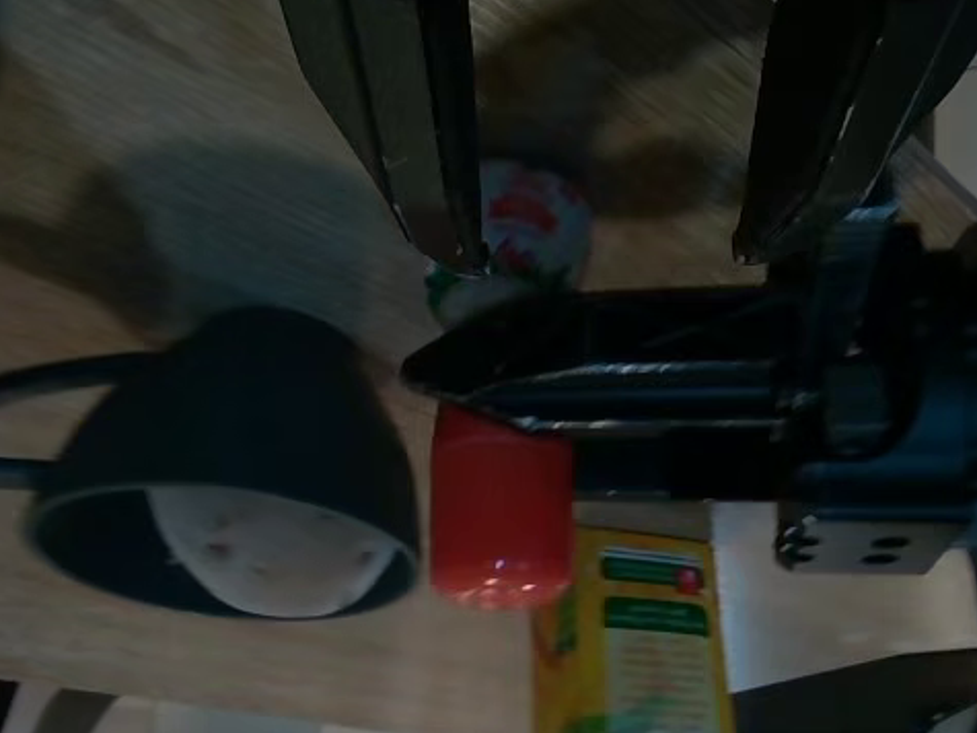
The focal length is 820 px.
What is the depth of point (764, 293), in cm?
14.4
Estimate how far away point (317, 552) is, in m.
0.21
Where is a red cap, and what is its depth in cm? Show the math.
Location: (500, 497)
Endpoints: (501, 425), (501, 608)
Size in pixels = 608 − 425 = 183 px
Real size ≈ 3.5 cm
Distance from the camera = focal length × real size / size in pixels = 820 × 3.5 / 183 = 15.7 cm
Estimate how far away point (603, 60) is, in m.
0.16
